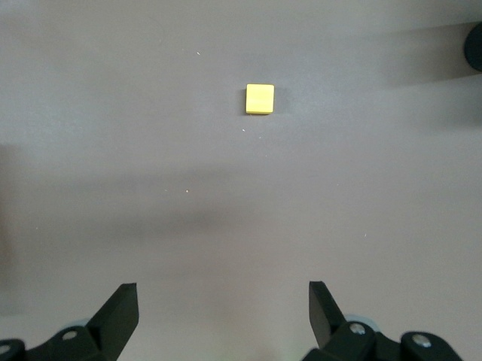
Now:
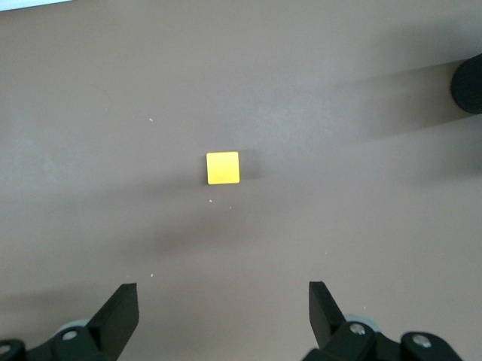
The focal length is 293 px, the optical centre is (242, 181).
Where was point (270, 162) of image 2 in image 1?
[299, 100]
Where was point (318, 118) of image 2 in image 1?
[345, 64]
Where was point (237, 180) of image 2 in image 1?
[271, 111]
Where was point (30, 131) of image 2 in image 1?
[92, 55]
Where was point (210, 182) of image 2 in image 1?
[247, 110]
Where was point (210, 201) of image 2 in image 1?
[243, 130]
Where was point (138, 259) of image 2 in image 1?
[176, 176]
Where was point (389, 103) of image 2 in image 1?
[408, 56]
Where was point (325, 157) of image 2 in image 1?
[347, 100]
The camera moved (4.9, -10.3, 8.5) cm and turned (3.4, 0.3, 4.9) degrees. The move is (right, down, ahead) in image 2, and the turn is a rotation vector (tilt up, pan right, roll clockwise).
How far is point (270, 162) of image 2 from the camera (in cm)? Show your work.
Match in image 1: (299, 100)
Lens distortion: small
With the camera's turn undone = (299, 100) rotated by (-3.4, -0.3, -4.9) degrees = (290, 114)
Disparity in y = 114 - 162 = -48 px
Pixels from centre = 114 - 181 = -67 px
Depth = (focal length * move down - pixels from centre * move ahead) / disparity = (293 * (-10.3) - (-67) * 8.5) / (-48) = (-3017.9 - (-569.5)) / (-48) = -2448.4 / (-48) = 51.0 cm
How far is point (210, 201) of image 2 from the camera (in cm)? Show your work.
Match in image 1: (243, 130)
Lens distortion: small
With the camera's turn undone = (243, 130) rotated by (-3.4, -0.3, -4.9) degrees = (238, 148)
Disparity in y = 148 - 201 = -53 px
Pixels from centre = 148 - 181 = -33 px
Depth = (focal length * move down - pixels from centre * move ahead) / disparity = (293 * (-10.3) - (-33) * 8.5) / (-53) = (-3017.9 - (-280.5)) / (-53) = -2737.4 / (-53) = 51.6 cm
